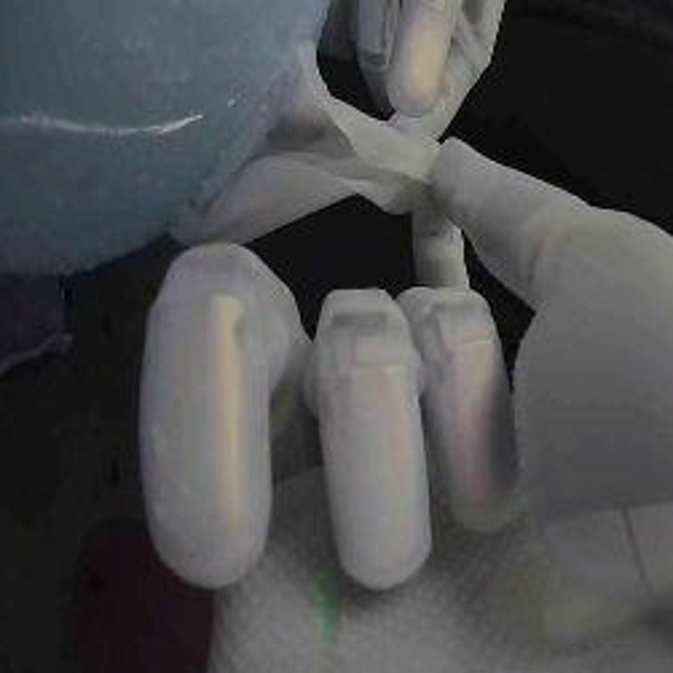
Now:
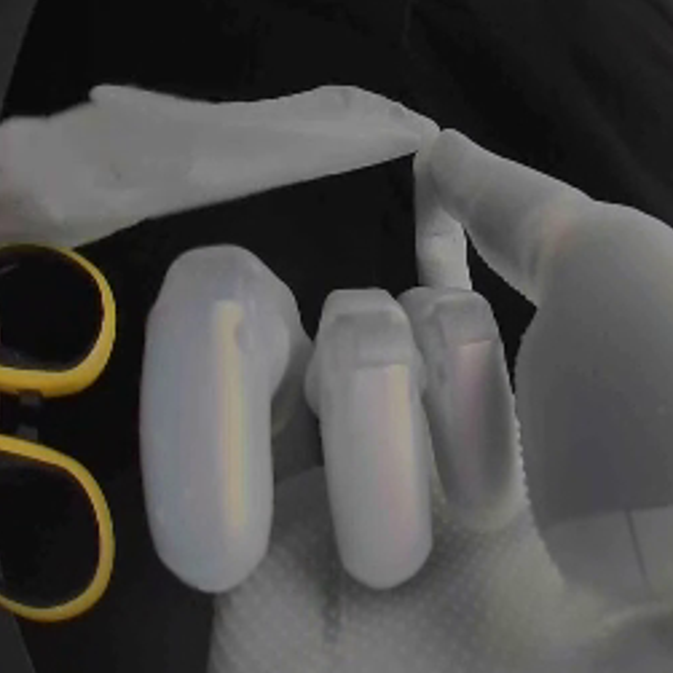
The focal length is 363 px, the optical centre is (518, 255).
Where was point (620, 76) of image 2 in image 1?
[637, 128]
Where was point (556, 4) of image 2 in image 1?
[564, 94]
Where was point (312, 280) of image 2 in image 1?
hidden
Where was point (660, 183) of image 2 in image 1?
out of view
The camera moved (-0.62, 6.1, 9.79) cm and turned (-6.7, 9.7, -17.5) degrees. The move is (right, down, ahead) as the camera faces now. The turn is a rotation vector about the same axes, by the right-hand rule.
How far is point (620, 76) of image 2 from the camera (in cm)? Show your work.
In image 1: (637, 128)
Lens distortion: too large to triangulate
Depth by eye ≈ 84.1 cm
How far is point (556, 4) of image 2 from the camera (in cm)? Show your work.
In image 1: (564, 94)
Lens distortion: too large to triangulate
Depth by eye ≈ 73.2 cm
